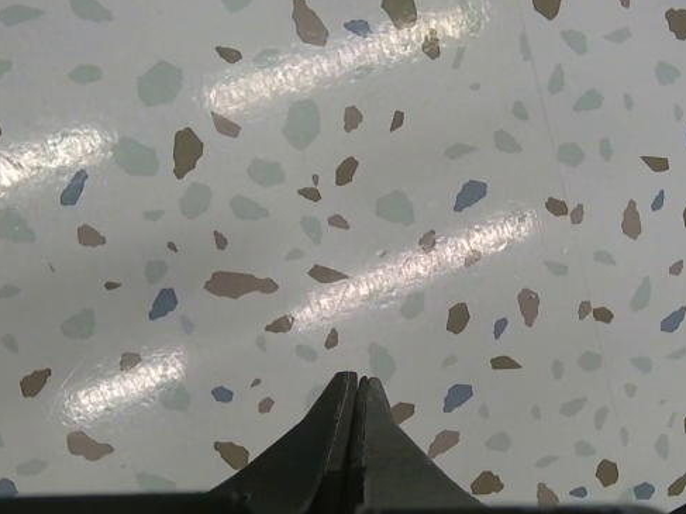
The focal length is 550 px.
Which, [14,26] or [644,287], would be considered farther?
[644,287]

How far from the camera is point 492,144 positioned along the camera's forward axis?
0.259 metres

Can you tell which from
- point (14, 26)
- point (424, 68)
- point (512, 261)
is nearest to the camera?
point (14, 26)

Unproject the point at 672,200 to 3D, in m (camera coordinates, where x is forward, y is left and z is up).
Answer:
(0.282, -0.177, 0.031)

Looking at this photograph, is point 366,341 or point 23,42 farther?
point 366,341

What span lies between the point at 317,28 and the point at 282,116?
0.039 m

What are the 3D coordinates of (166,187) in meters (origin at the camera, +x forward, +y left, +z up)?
(0.236, 0.073, 0.028)

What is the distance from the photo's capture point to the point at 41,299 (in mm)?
234

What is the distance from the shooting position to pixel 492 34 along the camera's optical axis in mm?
252

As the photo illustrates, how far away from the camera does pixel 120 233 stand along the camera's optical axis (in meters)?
0.236

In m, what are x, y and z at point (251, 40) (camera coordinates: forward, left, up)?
(0.234, 0.037, 0.088)

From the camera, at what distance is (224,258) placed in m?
0.245

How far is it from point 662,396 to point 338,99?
0.247 m

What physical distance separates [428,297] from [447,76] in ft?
0.336

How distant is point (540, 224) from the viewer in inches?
10.62

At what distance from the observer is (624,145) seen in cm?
27.2

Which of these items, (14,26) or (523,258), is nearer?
(14,26)

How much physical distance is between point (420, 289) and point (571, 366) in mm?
100

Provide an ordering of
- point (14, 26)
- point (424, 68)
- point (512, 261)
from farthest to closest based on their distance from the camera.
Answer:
1. point (512, 261)
2. point (424, 68)
3. point (14, 26)

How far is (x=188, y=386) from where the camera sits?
9.85 inches

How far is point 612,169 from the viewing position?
10.74 inches

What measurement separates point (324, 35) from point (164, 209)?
0.326 feet

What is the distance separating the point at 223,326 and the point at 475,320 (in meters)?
0.122
